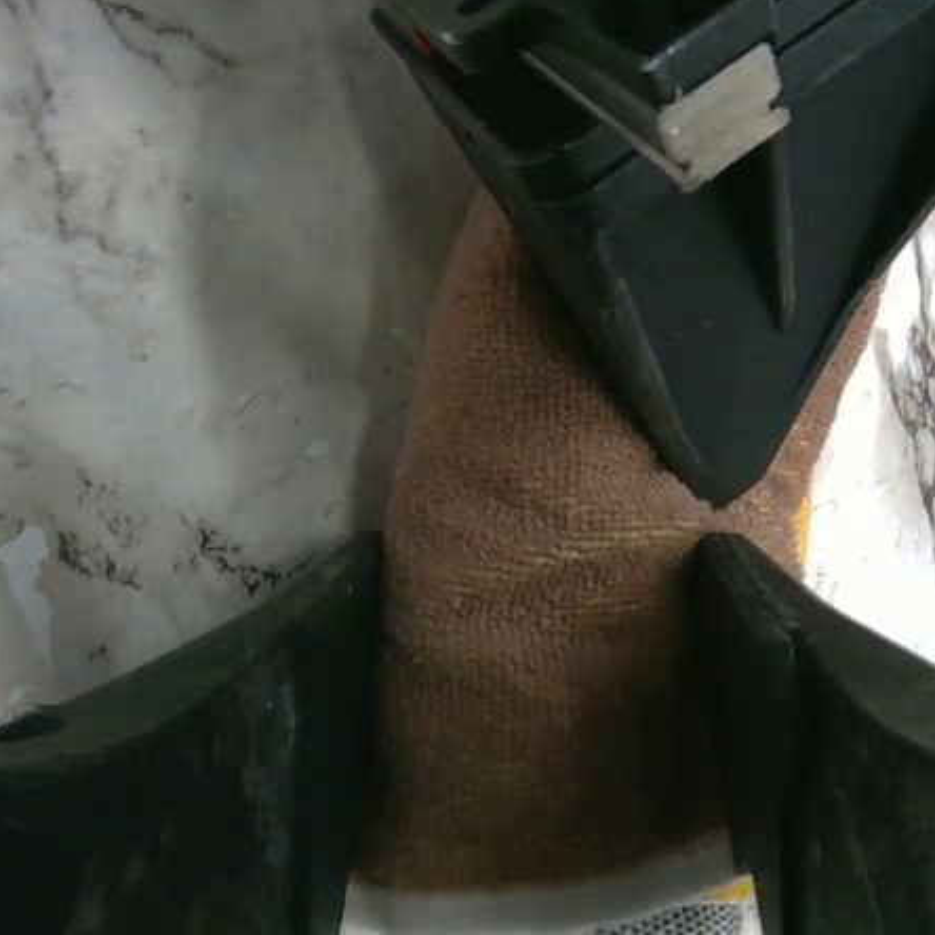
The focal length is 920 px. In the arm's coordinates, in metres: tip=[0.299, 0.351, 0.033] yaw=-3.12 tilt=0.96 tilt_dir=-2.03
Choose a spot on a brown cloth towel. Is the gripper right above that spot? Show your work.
Brown cloth towel: pixel (546, 750)
Spot straight below the gripper: (546, 548)
Error right in the picture: about -0.013 m
Error up in the picture: about -0.024 m
Picture right, in the arm's axes = (cos(yaw), sin(yaw)) = (cos(-3.12), sin(-3.12)) = (-1.000, -0.022)
Picture up, in the arm's axes = (-sin(yaw), cos(yaw)) = (0.022, -1.000)
Move = error right * picture right + error up * picture up = -0.013 * (-1.000, -0.022) + (-0.024) * (0.022, -1.000) = (0.012, 0.024) m
Goal = tip + move = (0.299, 0.351) + (0.012, 0.024) = (0.311, 0.375) m
Distance to move = sqrt(0.012^2 + 0.024^2) = 0.027 m
Lined up (within 0.02 m)? 0.027 >= 0.02, so no
